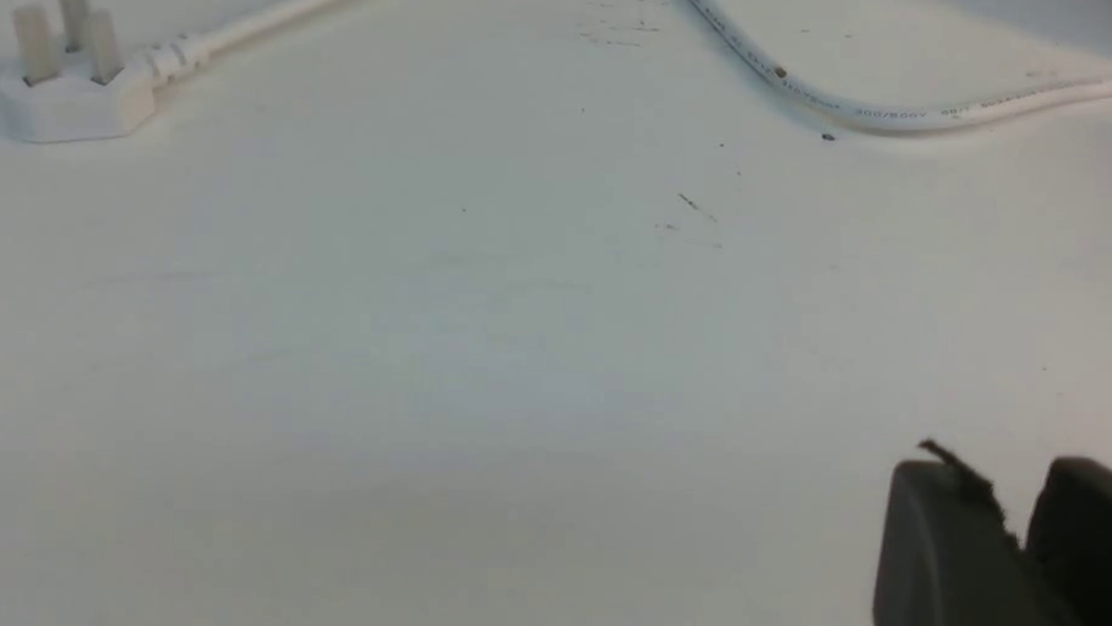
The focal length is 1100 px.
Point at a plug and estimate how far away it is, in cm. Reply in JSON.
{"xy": [78, 96], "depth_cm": 28.5}
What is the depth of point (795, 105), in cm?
36.8
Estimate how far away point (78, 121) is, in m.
0.29
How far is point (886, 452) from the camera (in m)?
0.27
